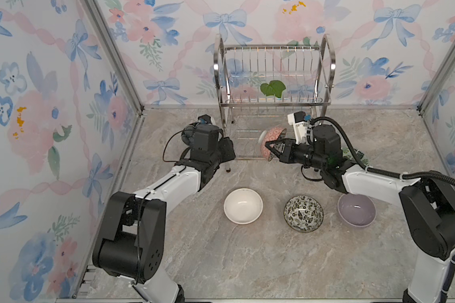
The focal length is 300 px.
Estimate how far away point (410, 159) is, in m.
1.074
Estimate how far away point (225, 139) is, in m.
0.847
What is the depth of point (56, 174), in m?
0.771
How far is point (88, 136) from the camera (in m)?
0.916
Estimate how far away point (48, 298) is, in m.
0.759
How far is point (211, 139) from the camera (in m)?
0.742
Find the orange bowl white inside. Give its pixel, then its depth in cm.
(243, 205), 93.1 cm
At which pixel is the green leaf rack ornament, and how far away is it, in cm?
(275, 87), 90.3 cm
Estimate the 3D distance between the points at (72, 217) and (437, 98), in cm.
133.0
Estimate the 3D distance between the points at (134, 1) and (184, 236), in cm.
74.2
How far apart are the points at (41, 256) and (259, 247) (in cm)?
54.8
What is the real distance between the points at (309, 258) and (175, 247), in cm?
39.2
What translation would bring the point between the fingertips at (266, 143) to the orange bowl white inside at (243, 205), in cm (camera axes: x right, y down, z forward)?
-7.2, 19.7, 4.5
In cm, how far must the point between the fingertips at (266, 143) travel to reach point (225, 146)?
12.4
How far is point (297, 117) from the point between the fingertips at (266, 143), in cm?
12.6
